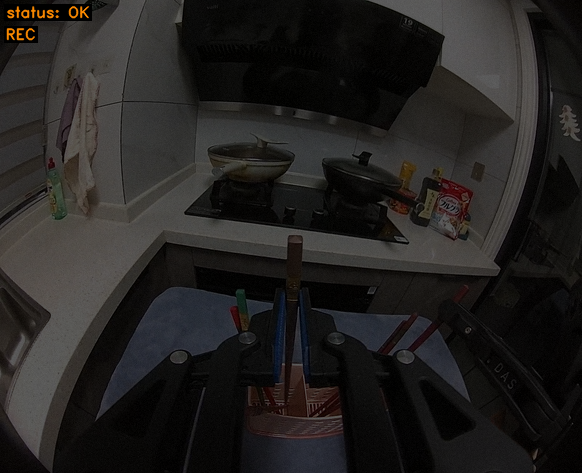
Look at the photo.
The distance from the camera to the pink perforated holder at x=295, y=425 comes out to 0.19 metres.
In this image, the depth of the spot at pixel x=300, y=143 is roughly 1.01 metres.
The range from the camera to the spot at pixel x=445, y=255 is 0.69 metres.
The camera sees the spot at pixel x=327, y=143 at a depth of 1.01 metres.
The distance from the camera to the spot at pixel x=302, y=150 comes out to 1.03 metres.
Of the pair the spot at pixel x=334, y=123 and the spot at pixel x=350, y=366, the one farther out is the spot at pixel x=334, y=123.
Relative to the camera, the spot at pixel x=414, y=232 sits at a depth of 0.82 metres.
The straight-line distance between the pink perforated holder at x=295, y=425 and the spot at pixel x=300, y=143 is 1.06 metres.
